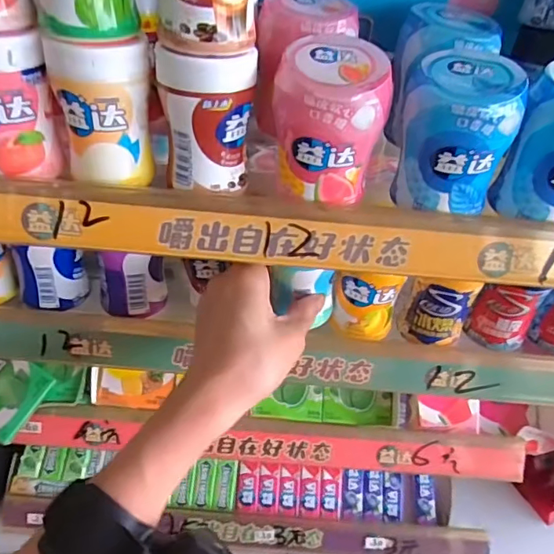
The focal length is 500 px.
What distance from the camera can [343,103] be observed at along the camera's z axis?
0.815ft

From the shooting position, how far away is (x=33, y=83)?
27.1cm

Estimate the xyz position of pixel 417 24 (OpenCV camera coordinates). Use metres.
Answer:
(0.087, -0.156, 0.312)

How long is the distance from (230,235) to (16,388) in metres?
0.271

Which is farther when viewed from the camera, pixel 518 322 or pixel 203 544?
pixel 518 322

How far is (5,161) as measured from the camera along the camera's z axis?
0.288 m

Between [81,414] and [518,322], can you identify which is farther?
[81,414]

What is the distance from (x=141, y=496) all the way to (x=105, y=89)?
206mm

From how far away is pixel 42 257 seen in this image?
0.346m

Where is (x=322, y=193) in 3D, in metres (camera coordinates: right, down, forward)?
(0.026, -0.048, 0.289)

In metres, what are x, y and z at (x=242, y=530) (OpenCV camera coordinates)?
(-0.036, 0.259, 0.517)

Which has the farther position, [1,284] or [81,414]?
[81,414]

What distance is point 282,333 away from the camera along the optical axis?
299mm

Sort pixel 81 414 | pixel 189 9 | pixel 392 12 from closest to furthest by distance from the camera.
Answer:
pixel 189 9 → pixel 392 12 → pixel 81 414

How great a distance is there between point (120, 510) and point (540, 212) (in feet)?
0.917

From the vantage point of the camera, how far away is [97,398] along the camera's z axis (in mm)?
442

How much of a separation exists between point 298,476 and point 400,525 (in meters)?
0.118

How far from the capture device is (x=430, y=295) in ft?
1.173

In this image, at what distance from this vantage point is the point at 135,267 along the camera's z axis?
352 millimetres

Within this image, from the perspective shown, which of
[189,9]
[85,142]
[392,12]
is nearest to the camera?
[189,9]

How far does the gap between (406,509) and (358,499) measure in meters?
0.056

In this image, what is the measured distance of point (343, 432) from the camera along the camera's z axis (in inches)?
17.81

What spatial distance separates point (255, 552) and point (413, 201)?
413 mm
